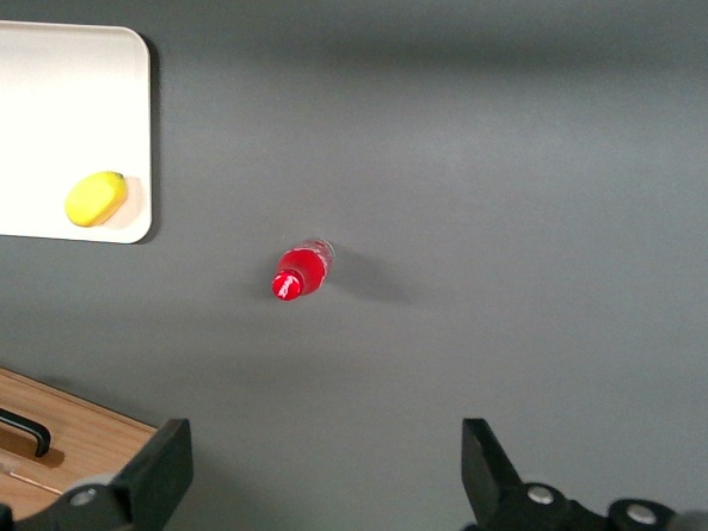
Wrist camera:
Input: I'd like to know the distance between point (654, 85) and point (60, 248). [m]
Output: Looks like 0.783 m.
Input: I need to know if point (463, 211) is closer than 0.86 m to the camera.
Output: Yes
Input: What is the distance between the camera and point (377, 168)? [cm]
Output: Roughly 58.2 cm from the viewpoint.
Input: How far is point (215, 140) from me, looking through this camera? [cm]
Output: The camera is 58.1 cm from point (215, 140).
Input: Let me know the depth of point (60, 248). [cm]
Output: Point (60, 248) sits about 60.8 cm away.
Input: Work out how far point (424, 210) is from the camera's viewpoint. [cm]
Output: Roughly 58.8 cm.
